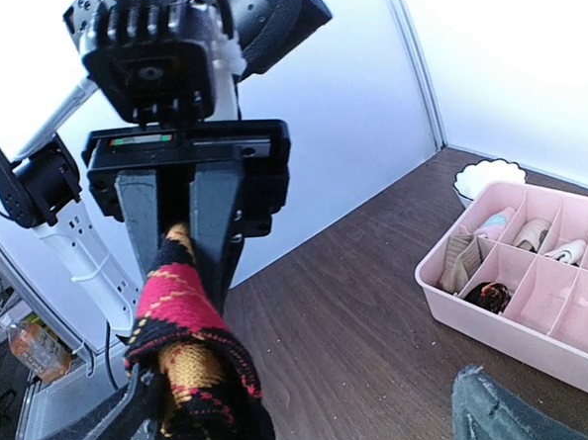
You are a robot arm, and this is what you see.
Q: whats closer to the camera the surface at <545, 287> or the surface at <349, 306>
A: The surface at <545, 287>.
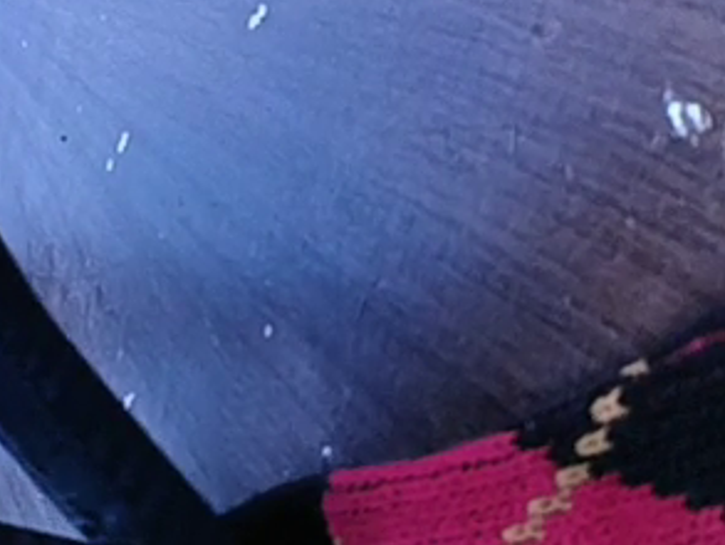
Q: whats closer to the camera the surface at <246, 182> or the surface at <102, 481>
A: The surface at <102, 481>.
